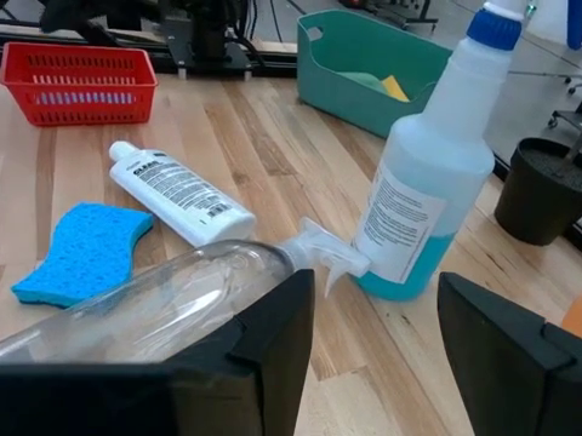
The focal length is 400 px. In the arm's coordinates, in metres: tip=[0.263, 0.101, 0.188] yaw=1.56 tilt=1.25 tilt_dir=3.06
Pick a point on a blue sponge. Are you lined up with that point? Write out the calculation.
Blue sponge: at (98, 231)
Going straight down, the gripper lands: below the picture
Offset right in the picture ≈ -0.187 m
Offset up in the picture ≈ 0.184 m
Picture right, in the arm's axes = (cos(yaw), sin(yaw)) = (cos(1.56), sin(1.56)) = (0.011, 1.000)
Picture up, in the arm's axes = (-sin(yaw), cos(yaw)) = (-1.000, 0.011)
Move = offset right × picture right + offset up × picture up = -0.187 × (0.011, 1.000) + 0.184 × (-1.000, 0.011) = (-0.186, -0.185) m
Goal = tip + move = (0.263, 0.101) + (-0.186, -0.185) = (0.077, -0.084) m
Length of the move = √((-0.186)² + (-0.185)²) = 0.262 m
Lined up (within 0.02 m)? 0.262 ≥ 0.02, so no
